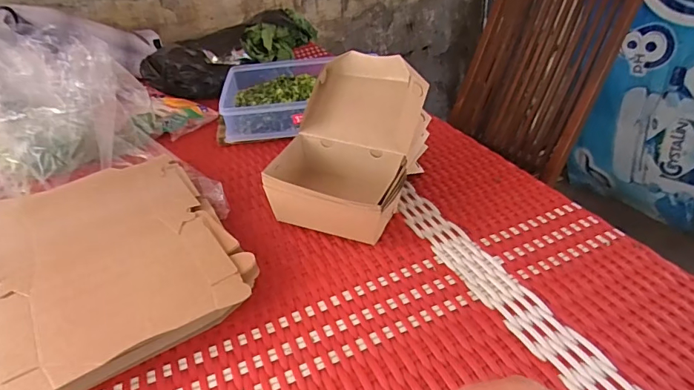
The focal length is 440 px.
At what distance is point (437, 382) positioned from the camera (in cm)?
34.7

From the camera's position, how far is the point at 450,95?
1.711 metres

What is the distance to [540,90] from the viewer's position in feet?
3.912

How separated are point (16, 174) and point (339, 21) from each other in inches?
39.91

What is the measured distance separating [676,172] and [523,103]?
2.059 ft

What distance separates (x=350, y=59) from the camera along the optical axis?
0.540m

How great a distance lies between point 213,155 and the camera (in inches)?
27.23

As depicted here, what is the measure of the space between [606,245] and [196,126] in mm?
633

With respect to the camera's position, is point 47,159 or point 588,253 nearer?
point 588,253

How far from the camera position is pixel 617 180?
162.1cm

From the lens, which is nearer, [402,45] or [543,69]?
[543,69]

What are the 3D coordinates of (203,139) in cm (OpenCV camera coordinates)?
(-23.7, -9.3, 73.5)

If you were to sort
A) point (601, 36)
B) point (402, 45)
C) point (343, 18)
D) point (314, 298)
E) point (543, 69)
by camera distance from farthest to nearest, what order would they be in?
point (402, 45), point (343, 18), point (543, 69), point (601, 36), point (314, 298)

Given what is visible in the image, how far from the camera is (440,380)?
34.8 centimetres

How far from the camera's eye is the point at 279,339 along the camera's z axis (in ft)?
1.296

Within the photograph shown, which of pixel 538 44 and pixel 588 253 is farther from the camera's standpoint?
pixel 538 44

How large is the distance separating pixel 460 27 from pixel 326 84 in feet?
3.965

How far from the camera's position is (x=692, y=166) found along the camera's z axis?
1384 mm

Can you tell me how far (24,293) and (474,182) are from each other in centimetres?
50.5

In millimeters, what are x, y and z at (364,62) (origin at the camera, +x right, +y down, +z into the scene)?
(21, -158, 530)

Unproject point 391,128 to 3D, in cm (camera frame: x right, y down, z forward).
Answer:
(5.1, -7.5, 50.3)

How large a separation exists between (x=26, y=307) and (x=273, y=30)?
2.316 ft

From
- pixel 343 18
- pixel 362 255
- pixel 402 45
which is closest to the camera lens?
pixel 362 255
